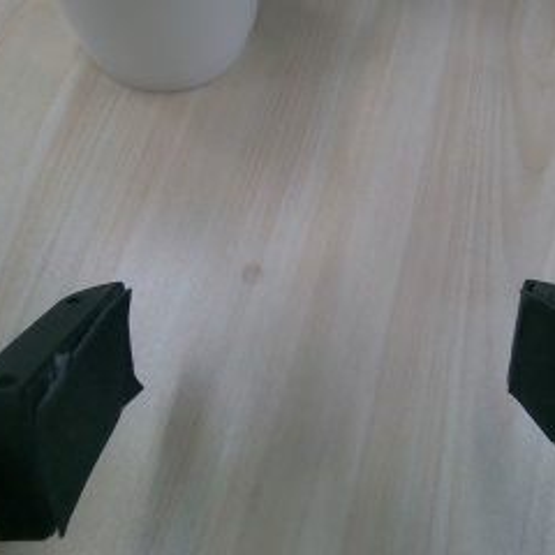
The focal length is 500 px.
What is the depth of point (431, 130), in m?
0.170
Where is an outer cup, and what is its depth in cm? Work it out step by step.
Pixel: (163, 42)
Opposite edges: (84, 45), (243, 45)
Size in pixels = 243 − 84 = 159 px
Actual size ≈ 5.1 cm
Depth = focal length × actual size / size in pixels = 500 × 5.1 / 159 = 16.0 cm
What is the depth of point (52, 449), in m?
0.068
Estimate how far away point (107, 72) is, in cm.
16.9
